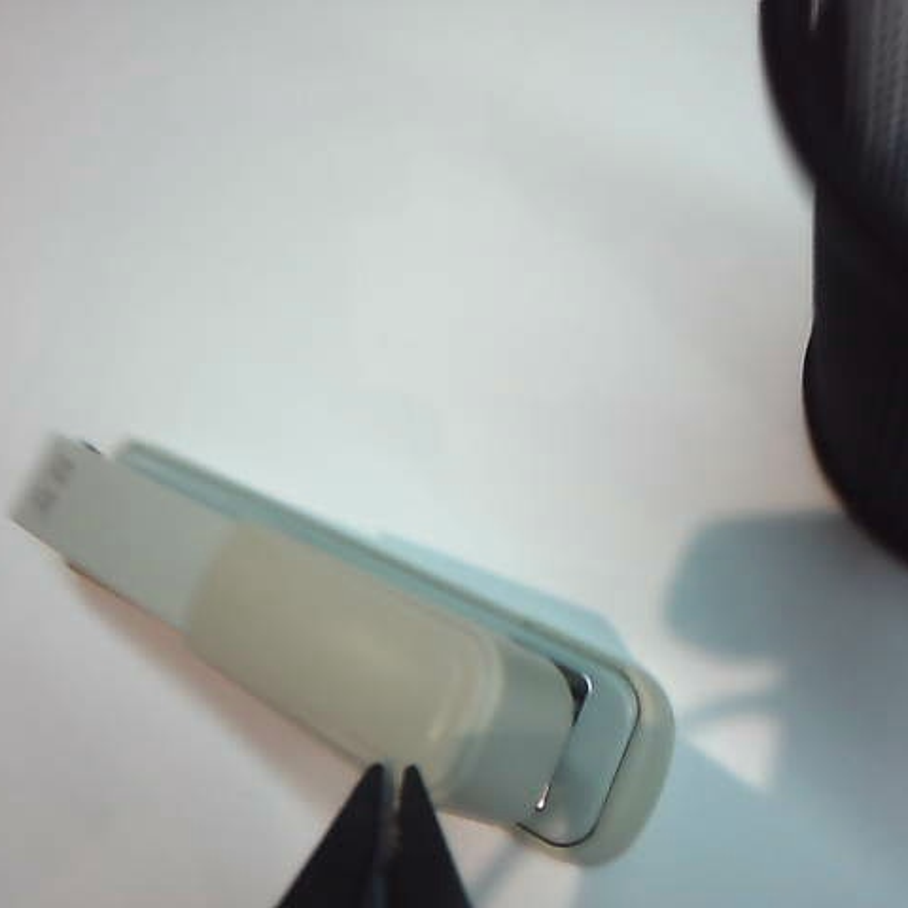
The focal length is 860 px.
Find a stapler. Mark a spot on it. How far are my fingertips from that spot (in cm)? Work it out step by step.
Where the fingertips would meet: at (393, 786), depth ≈ 9.6 cm
Stapler: at (532, 733), depth ≈ 12.2 cm
Ahead = object depth - fingertip depth = 12.2 - 9.6 = 2.6 cm
Right of the fingertips ≈ 1.7 cm
Down from the fingertips ≈ 0.3 cm
Straight-line distance = √(ahead² + right² + down²) = √(2.6² + 1.7² + 0.3²) = 3.1 cm
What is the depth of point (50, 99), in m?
0.31
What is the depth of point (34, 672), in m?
0.23
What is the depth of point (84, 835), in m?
0.20
